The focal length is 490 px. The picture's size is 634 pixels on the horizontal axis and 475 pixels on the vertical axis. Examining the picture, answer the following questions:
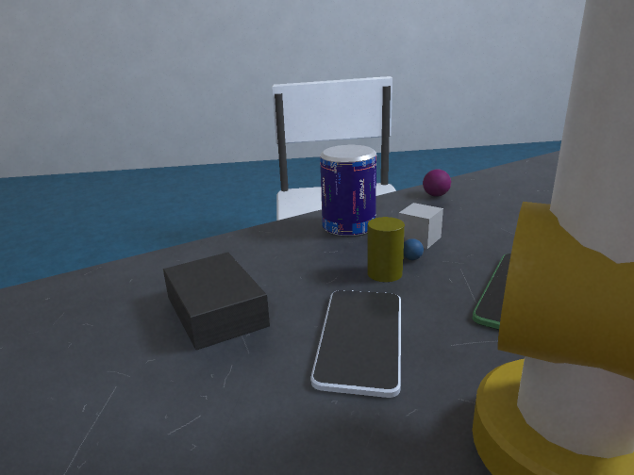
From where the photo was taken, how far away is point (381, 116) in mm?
1787

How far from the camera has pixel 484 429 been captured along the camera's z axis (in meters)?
0.33

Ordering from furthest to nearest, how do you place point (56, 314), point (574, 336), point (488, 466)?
point (56, 314) > point (488, 466) > point (574, 336)

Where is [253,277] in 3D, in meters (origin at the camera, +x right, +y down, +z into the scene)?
(-0.076, 0.047, 0.575)

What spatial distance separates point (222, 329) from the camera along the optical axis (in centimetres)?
45.6

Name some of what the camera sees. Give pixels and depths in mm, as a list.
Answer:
- ball (412, 249): 587 mm
- box (216, 300): 459 mm
- cube (422, 223): 620 mm
- phone (360, 345): 440 mm

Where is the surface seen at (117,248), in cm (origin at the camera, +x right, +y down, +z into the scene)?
(-106.2, 5.8, 253.5)

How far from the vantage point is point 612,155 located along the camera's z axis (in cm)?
24.5

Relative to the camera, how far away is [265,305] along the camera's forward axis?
0.47 meters

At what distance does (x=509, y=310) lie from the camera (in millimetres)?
272

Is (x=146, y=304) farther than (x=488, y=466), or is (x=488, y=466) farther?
(x=146, y=304)

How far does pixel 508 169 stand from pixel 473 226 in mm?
280

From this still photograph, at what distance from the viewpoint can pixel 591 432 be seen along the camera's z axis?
292mm

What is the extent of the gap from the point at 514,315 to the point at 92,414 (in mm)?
319

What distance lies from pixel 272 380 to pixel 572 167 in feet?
0.90

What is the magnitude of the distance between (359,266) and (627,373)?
34.5cm

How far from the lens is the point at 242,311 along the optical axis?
18.14 inches

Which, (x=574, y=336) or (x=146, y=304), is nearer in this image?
(x=574, y=336)
